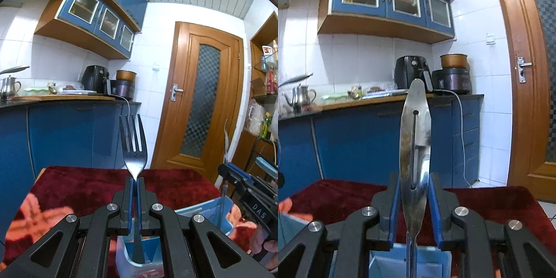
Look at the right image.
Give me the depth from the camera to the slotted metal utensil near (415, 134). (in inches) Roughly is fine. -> Approximately 5 in
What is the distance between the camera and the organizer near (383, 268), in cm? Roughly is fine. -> Approximately 13 cm
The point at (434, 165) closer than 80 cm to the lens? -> No
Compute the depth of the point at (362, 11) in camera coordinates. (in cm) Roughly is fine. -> Approximately 82 cm
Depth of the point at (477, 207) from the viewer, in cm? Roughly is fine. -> Approximately 32 cm
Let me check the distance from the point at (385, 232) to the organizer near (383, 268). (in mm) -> Approximately 98 mm
